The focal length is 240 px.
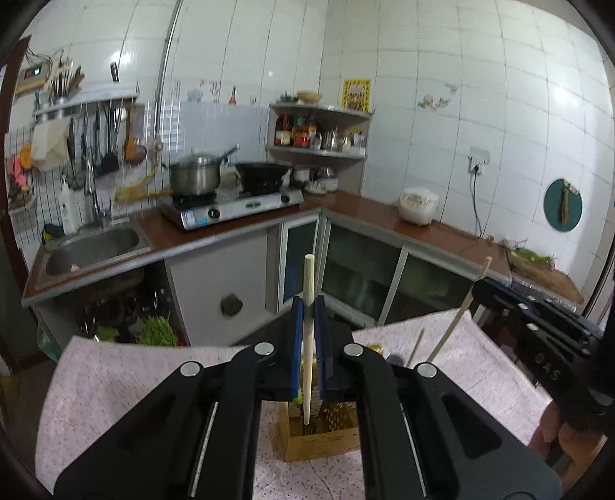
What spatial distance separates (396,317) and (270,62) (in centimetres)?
187.5

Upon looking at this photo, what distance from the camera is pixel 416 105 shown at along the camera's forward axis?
131.7cm

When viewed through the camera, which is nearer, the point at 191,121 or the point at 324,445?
the point at 324,445

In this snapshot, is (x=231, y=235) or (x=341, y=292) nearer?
(x=231, y=235)

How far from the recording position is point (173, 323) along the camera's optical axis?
0.93 m

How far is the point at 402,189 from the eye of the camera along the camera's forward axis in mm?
1580

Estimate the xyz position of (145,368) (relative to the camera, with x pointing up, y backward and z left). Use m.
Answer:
(-0.230, -0.323, 0.303)

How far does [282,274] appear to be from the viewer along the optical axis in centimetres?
131.6

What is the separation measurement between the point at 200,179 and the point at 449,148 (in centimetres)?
148.8

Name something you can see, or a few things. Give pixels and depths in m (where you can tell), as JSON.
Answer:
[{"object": "chopstick", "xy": [308, 307], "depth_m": 0.122}, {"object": "table", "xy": [115, 384]}, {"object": "yellow holder", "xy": [319, 438], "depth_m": 0.194}]

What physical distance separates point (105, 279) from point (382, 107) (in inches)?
75.50

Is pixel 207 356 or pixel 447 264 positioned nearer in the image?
pixel 207 356

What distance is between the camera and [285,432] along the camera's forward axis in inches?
8.10

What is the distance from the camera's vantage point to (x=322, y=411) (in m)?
0.31

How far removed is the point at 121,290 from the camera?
27.03 inches

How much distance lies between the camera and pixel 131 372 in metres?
0.30

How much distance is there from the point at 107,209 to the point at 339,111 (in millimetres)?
1534

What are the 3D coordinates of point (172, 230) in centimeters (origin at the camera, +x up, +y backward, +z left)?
(6.2, -87.0, 55.6)
